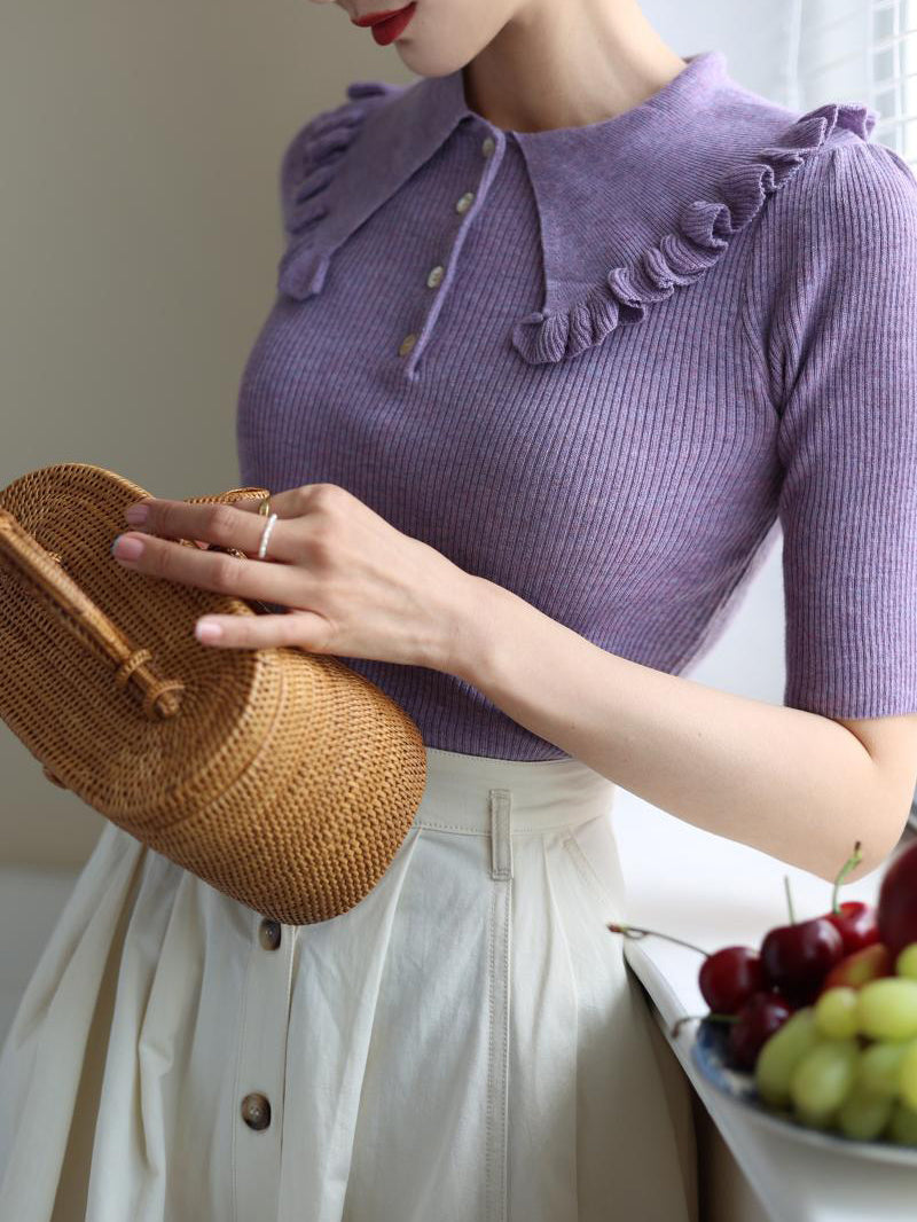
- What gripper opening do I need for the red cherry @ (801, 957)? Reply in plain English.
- 2.3 cm or so.
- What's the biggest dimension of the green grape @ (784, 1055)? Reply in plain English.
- Roughly 2.7 cm.
